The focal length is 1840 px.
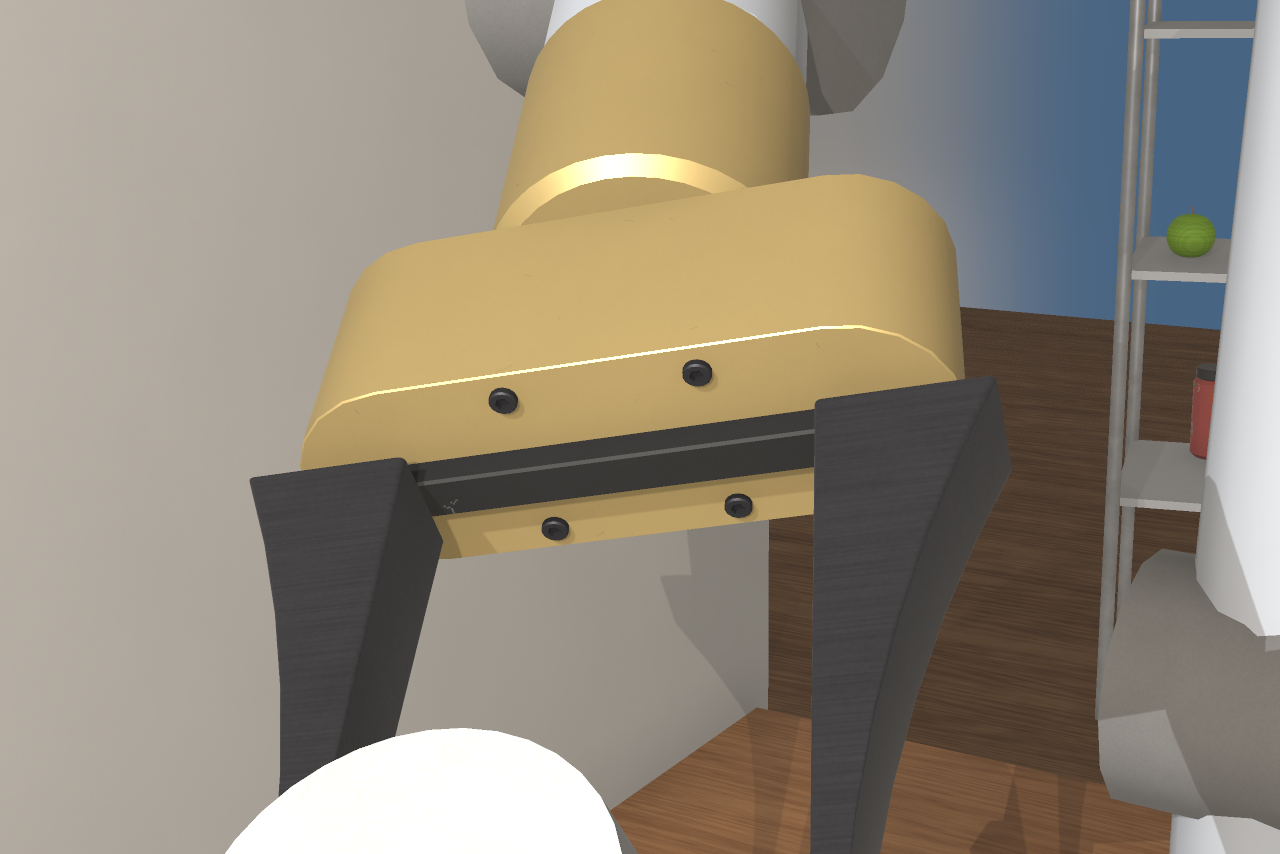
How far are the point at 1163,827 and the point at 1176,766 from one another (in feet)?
0.982

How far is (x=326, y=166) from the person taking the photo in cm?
60.8

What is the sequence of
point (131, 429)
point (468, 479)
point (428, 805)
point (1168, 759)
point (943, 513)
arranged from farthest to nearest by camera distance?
point (131, 429)
point (1168, 759)
point (468, 479)
point (943, 513)
point (428, 805)

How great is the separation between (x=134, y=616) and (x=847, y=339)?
1.078 feet

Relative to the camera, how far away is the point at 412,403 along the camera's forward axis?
31.6 centimetres

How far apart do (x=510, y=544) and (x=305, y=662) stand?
0.196ft

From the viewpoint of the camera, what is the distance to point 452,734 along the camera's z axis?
0.213m

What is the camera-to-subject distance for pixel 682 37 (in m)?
0.363

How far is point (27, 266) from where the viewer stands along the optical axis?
0.510 m

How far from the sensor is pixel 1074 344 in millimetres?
4943

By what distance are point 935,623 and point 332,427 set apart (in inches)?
4.37

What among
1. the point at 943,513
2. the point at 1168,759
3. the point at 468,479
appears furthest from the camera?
the point at 1168,759

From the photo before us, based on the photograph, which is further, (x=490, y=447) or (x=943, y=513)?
(x=490, y=447)

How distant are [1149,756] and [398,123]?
12.75 inches

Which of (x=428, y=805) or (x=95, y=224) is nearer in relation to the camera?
(x=428, y=805)

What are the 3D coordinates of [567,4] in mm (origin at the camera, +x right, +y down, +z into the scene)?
(-16, -91, 398)

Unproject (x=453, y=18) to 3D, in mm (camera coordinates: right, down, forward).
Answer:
(-66, -146, 656)

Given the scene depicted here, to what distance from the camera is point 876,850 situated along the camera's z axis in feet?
0.830

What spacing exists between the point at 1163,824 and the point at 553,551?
0.291m

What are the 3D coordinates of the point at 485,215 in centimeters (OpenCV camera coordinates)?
(-5.8, -7.9, 68.5)

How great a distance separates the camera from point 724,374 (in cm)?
30.6

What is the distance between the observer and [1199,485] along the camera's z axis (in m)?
2.466
